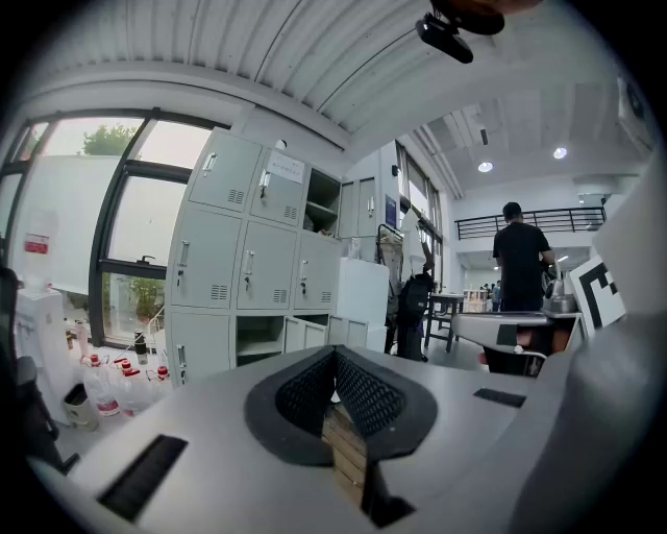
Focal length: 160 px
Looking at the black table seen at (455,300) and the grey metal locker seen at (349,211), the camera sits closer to the grey metal locker.
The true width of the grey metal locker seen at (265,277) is 25.0 centimeters.
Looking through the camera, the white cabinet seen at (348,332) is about 89.5 centimeters away.
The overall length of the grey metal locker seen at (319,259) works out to 42.6 centimeters.
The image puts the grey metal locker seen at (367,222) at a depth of 92.8 centimeters.
